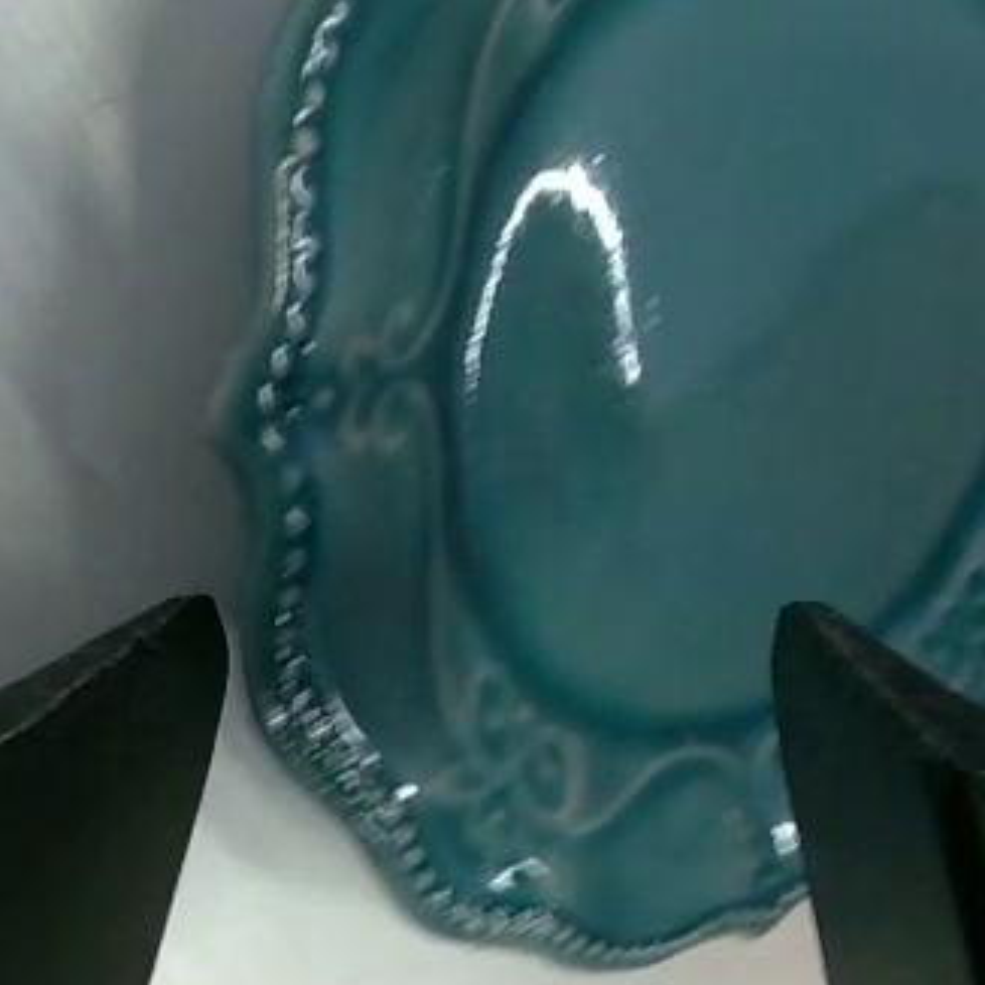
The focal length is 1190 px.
the teal scalloped round plate located at (768, 300) forward separation from the fingertips along the tool axis (inches): 2.3
the teal scalloped round plate located at (768, 300) L/R of the fingertips: right
